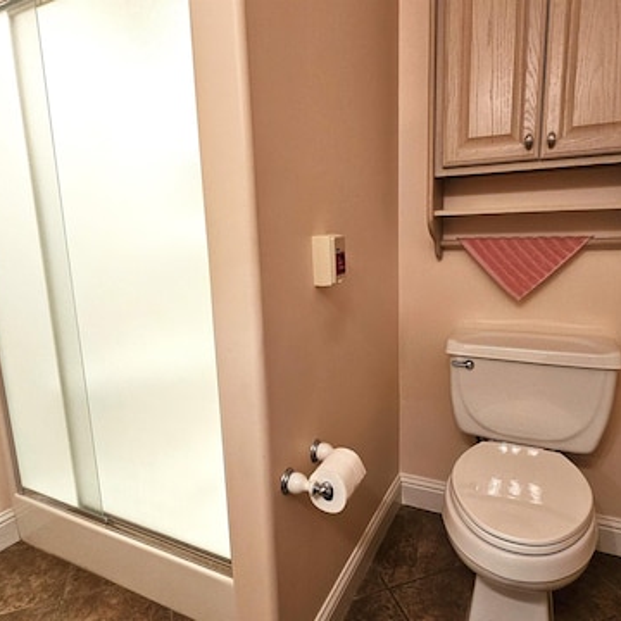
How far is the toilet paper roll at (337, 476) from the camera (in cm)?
98.2
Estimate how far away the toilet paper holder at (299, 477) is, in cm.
99.1
